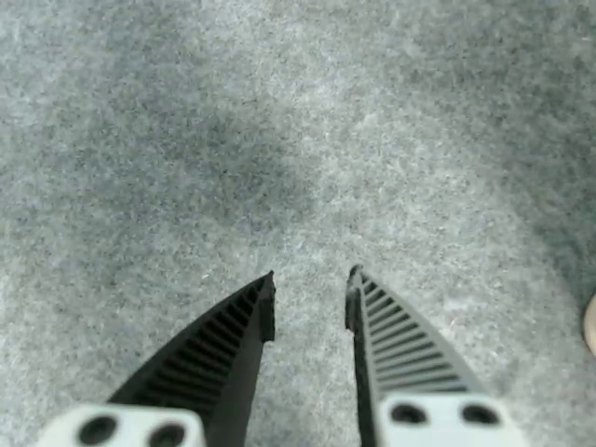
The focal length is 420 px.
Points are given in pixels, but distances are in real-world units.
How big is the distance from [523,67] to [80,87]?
180mm

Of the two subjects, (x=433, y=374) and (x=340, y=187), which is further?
(x=340, y=187)

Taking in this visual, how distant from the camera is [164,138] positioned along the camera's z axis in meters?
0.175

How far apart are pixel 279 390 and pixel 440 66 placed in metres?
0.142

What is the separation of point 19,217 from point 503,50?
20.9 cm

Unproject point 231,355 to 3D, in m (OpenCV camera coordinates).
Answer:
(-0.015, 0.031, 0.097)

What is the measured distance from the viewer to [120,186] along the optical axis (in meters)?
0.177

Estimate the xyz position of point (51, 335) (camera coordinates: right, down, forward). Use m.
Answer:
(-0.104, 0.048, 0.178)

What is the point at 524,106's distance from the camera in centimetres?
16.0

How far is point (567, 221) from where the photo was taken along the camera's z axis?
0.158 m

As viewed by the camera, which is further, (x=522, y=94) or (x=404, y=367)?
(x=522, y=94)

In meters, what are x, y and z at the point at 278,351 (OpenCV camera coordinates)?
(-0.008, 0.051, 0.168)

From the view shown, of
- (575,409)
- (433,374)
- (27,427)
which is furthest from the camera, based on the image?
(27,427)

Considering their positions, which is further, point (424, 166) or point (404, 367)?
point (424, 166)

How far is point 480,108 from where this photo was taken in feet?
0.532

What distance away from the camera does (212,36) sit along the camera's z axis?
174 mm

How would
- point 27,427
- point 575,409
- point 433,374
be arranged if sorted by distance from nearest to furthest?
point 433,374
point 575,409
point 27,427

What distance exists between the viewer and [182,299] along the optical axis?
0.173 metres

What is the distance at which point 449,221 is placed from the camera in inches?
6.39

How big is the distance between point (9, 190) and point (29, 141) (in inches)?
0.90

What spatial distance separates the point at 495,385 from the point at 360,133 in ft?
0.357

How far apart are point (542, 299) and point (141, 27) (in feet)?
0.635

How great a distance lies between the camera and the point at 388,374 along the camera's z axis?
0.081 m
